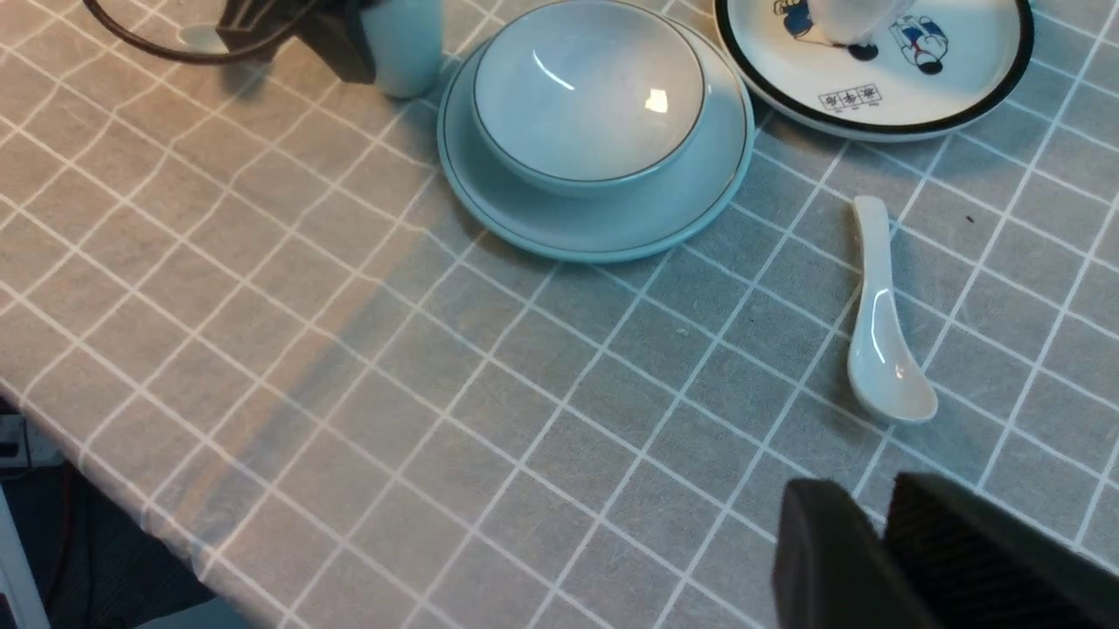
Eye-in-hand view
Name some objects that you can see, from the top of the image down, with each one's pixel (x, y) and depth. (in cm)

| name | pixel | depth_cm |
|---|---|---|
| white plate with black rim | [935, 70] | 49.2 |
| white bowl | [574, 97] | 43.7 |
| light blue plate | [643, 218] | 44.1 |
| white soup spoon | [885, 377] | 40.9 |

